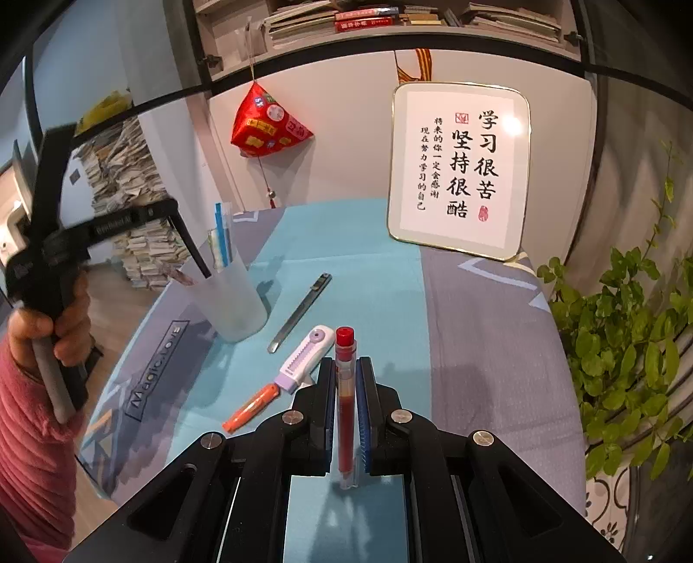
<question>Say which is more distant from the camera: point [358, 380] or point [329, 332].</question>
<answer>Of point [358, 380] and point [329, 332], the one farther from the camera is point [329, 332].</answer>
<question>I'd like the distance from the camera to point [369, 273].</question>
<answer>The distance between the lens and point [369, 273] is 0.338 m.</answer>
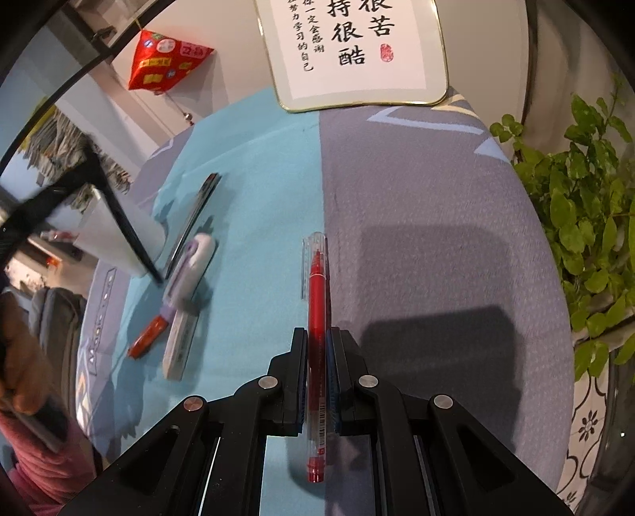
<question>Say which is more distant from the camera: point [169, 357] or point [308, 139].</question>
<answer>Of point [169, 357] and point [308, 139], the one farther from the camera is point [308, 139].</answer>
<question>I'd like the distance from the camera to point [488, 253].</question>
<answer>The distance between the lens and point [488, 253] is 0.117 m.</answer>
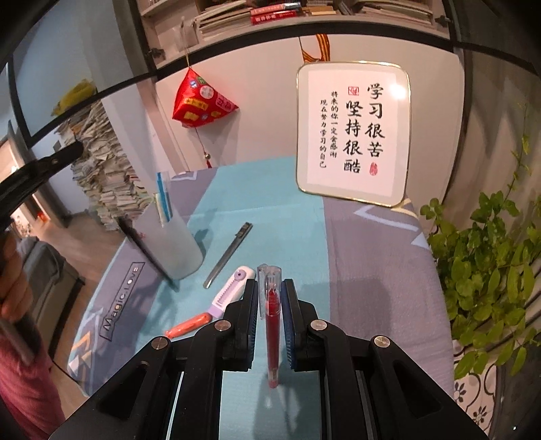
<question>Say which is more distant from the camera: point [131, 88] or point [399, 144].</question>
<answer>Of point [131, 88] and point [399, 144], the one farther from the camera is point [131, 88].</answer>
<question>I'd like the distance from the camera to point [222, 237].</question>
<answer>The distance between the lens and point [222, 237] is 0.336 m.</answer>
